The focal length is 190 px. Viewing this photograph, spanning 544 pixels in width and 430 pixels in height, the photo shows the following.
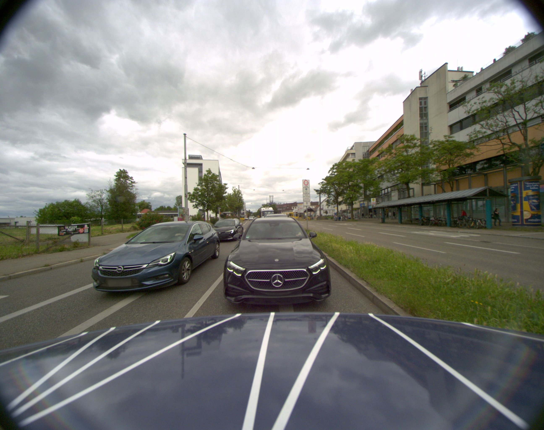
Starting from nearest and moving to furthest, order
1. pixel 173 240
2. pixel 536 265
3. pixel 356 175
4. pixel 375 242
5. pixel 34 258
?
pixel 173 240 < pixel 536 265 < pixel 34 258 < pixel 375 242 < pixel 356 175

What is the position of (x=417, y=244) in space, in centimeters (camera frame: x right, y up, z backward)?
(817, -155, -1077)

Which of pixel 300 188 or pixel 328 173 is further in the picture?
pixel 328 173

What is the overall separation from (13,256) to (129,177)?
54.6 metres

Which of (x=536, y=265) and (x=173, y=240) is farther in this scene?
(x=536, y=265)

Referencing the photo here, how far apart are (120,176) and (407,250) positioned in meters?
63.6

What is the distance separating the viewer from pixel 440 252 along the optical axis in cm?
844

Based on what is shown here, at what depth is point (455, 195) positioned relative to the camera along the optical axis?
59.9 ft

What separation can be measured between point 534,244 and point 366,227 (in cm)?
1453

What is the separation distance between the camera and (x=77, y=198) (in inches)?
1573

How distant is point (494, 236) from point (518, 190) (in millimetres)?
5286

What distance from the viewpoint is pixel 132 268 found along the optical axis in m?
3.72

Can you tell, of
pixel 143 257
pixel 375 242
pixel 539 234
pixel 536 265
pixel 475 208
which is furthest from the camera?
pixel 475 208

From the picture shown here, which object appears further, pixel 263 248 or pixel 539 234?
pixel 539 234

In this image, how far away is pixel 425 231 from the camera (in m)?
18.1

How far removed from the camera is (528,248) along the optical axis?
9.67 metres

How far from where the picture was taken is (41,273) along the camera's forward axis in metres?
6.00

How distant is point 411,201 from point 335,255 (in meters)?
22.7

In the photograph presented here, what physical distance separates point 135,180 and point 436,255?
68001mm

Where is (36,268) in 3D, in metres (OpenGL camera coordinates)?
(-8.08, -1.75, -6.52)

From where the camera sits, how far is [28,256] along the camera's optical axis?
7735mm

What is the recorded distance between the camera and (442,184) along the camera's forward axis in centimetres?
3027

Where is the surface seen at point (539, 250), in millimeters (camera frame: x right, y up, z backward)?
(12813, -1605, -9193)
